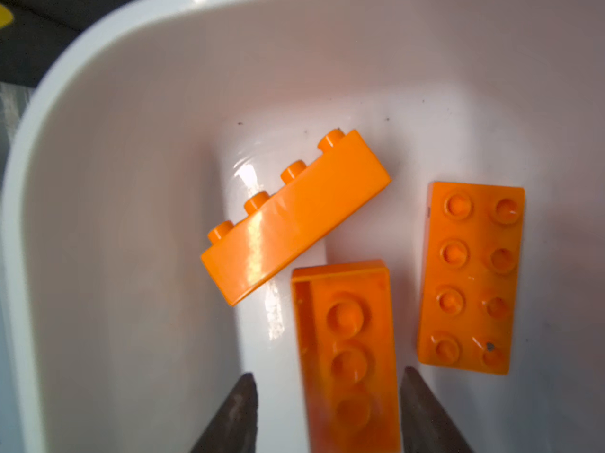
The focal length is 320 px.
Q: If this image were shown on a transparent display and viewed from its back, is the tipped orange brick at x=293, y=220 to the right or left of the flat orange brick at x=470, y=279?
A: right
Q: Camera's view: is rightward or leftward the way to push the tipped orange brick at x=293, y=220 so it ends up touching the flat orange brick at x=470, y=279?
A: rightward
